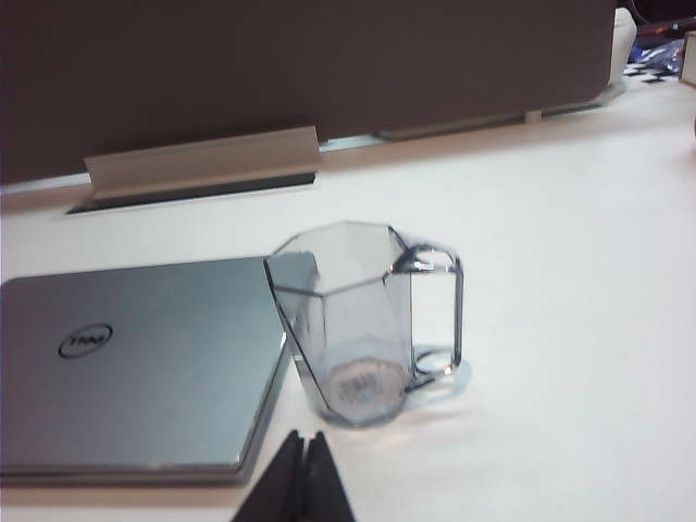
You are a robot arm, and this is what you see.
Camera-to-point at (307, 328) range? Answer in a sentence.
I'd say 256mm.
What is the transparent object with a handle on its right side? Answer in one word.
Mug
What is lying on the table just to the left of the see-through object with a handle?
A closed grey laptop is lying just to the left of it.
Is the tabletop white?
Yes, the tabletop is white.
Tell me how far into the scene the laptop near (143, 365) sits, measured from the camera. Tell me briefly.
About 347mm from the camera.
